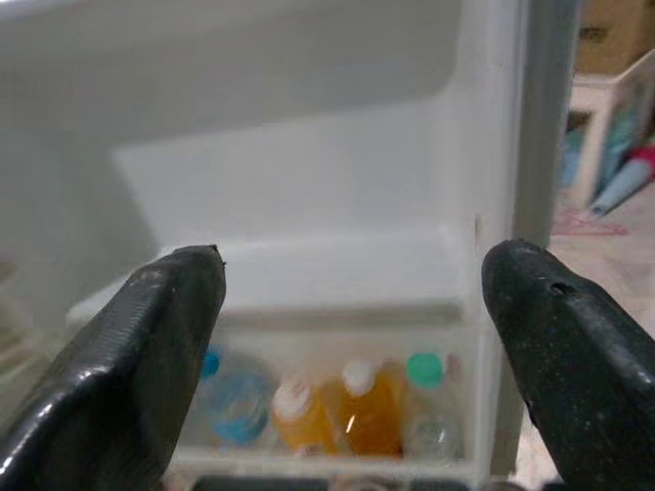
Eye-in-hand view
Under 18 cm from the camera, the green cap seen at x=424, y=369? Yes or no?
No
Which is the closer of the two, the surface at x=650, y=345 or the surface at x=505, y=63?
The surface at x=650, y=345
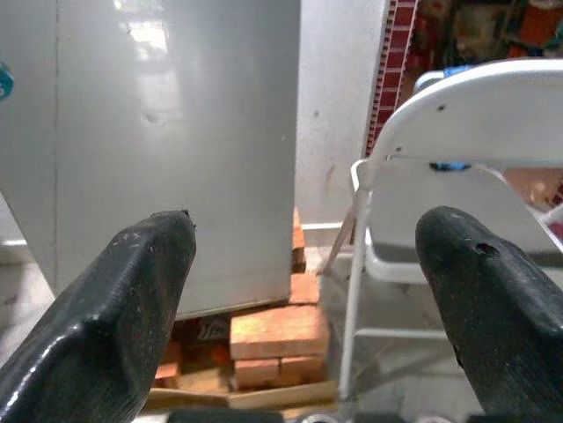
Under 80 cm from the camera, the fridge seen at x=175, y=149? Yes or no?
Yes
Which is the closer of the two, the surface at x=47, y=204 or the surface at x=313, y=317?
The surface at x=47, y=204
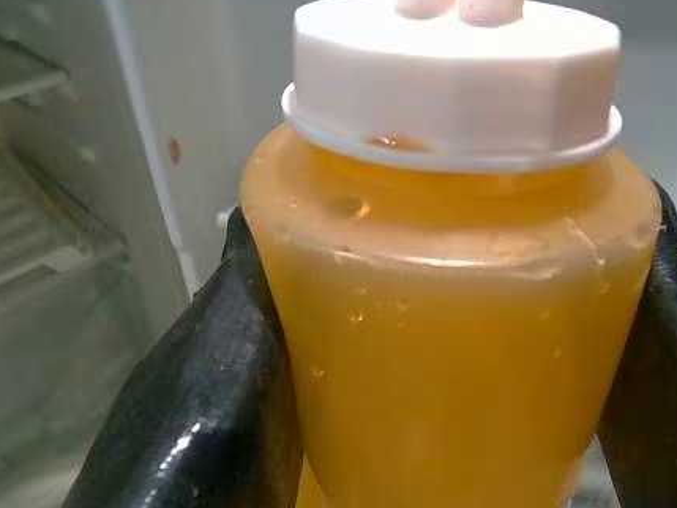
Under 8 cm from the camera, the white twin-nozzle cap seen at x=453, y=65? Yes or no?
Yes
